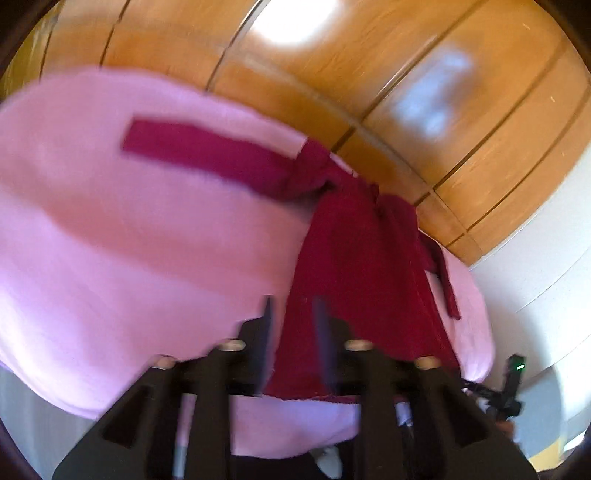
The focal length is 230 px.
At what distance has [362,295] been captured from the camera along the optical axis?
1.000 feet

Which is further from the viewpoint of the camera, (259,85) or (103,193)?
(259,85)

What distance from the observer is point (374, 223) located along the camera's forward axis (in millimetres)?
433

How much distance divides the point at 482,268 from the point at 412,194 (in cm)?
84.0

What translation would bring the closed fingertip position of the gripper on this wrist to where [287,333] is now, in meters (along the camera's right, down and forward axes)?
(-0.008, 0.051, 0.086)

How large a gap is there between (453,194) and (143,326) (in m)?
0.964

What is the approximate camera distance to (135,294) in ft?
0.512

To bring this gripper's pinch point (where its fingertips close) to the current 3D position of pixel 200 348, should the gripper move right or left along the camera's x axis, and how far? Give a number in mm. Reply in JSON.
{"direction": "left", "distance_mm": 80}

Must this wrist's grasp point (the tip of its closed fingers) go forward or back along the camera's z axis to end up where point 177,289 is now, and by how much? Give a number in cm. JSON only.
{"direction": "forward", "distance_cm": 5.3}

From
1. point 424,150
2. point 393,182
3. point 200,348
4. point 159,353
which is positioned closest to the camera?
point 159,353

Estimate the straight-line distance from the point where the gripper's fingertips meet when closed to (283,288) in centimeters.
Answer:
12.8

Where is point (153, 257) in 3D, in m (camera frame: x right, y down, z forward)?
(-0.134, 0.010, 0.185)

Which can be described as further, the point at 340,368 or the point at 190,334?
the point at 190,334

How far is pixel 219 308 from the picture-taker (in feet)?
0.651

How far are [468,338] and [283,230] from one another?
0.669 meters

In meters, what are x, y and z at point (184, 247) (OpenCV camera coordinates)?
(-0.112, 0.001, 0.212)

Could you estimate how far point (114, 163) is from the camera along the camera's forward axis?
203 millimetres

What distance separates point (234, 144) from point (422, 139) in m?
0.568

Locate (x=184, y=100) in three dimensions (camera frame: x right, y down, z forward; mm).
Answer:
(-232, -308, 365)

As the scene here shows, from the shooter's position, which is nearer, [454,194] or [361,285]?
[361,285]

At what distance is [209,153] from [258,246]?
157mm

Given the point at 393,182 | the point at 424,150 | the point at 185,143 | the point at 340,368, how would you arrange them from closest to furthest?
1. the point at 340,368
2. the point at 185,143
3. the point at 424,150
4. the point at 393,182

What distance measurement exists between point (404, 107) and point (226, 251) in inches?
23.77

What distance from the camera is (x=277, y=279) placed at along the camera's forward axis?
0.853 ft

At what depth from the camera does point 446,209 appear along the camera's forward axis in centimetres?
77.4

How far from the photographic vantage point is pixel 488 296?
954mm

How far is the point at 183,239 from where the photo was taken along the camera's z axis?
21.5 centimetres
